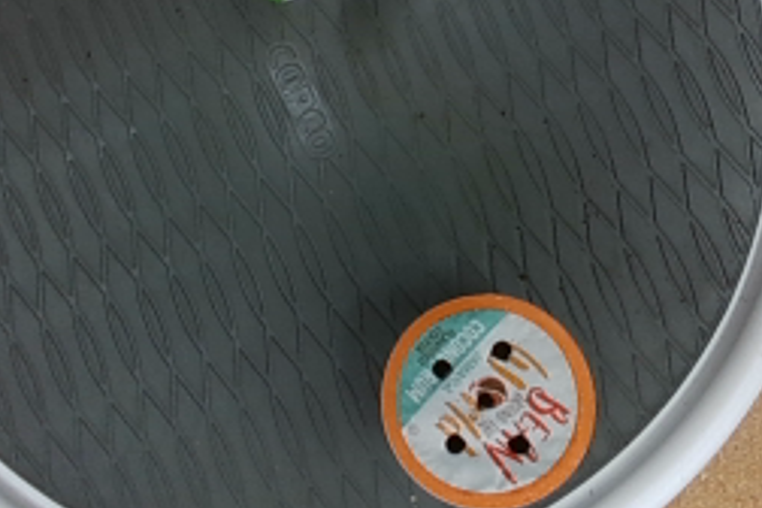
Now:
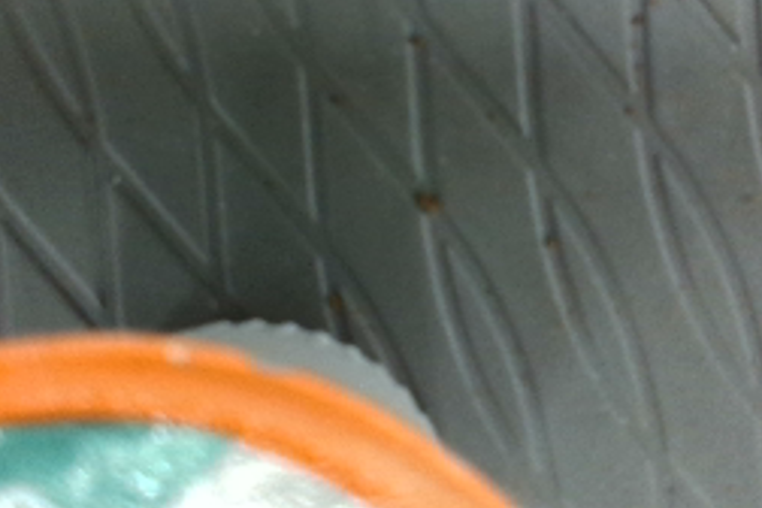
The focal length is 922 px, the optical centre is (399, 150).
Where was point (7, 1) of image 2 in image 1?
[397, 219]
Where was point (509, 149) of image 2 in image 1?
[545, 261]
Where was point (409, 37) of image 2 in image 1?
[514, 228]
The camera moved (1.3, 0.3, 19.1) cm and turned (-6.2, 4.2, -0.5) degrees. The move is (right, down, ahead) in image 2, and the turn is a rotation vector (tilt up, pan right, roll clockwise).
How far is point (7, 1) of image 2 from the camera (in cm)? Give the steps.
Same point in image 1: (397, 219)
Lens distortion: small
With the camera's turn undone = (397, 219) rotated by (6.2, -4.2, 0.5) degrees = (329, 119)
Parallax in x = 329 − 7 = 322 px
Pixels from centre = 329 − 399 = -70 px
Depth = (focal length × move right − pixels from centre × move ahead) ÷ parallax = (922 × 1.3 − (-70) × 19.1) ÷ 322 = (1198.6 − (-1337)) ÷ 322 = 2535.6 ÷ 322 = 7.9 cm
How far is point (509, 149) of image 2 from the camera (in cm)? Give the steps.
Same point in image 1: (545, 261)
Lens distortion: small
With the camera's turn undone = (545, 261) rotated by (6.2, -4.2, 0.5) degrees = (475, 161)
Parallax in x = 475 − 509 = -34 px
Pixels from centre = 475 − 399 = 76 px
Depth = (focal length × move right − pixels from centre × move ahead) ÷ parallax = (922 × 1.3 − 76 × 19.1) ÷ (-34) = (1198.6 − 1451.6) ÷ (-34) = -253 ÷ (-34) = 7.4 cm
